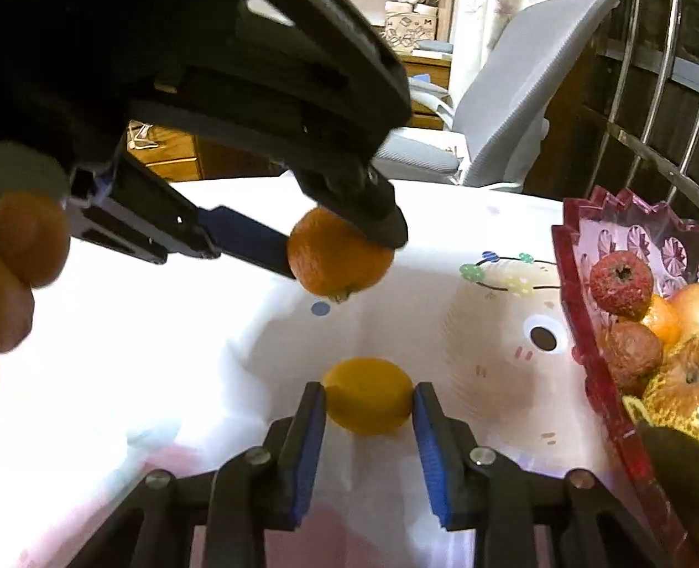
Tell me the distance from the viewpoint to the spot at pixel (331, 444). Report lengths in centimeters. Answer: It's roughly 12.8 cm from the lens.
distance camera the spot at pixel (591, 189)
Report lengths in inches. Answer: The spot at pixel (591, 189) sits about 22.5 in away.
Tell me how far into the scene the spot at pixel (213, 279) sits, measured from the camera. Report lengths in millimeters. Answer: 203 mm.
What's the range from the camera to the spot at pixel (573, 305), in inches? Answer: I'd say 3.5 in.
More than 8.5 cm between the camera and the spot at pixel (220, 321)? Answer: yes
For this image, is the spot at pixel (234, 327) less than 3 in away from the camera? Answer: no
